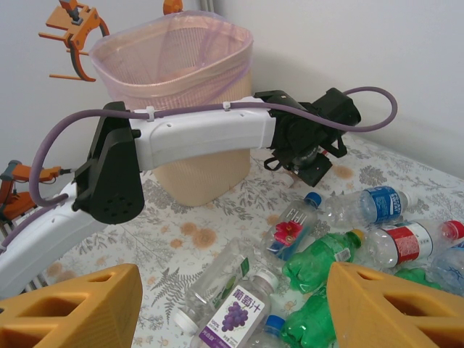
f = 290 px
Q: Estimate the left/right move needed to align the gripper with the green bottle at [307, 268]. [inches] Number only. Use signs: + is right.
A: +4.4
Q: Determine if the end effector, advanced 19 inches along its pointing direction, would still be short of the green bottle at [307, 268]. Write 1 for yes and 0 for no.
A: 0
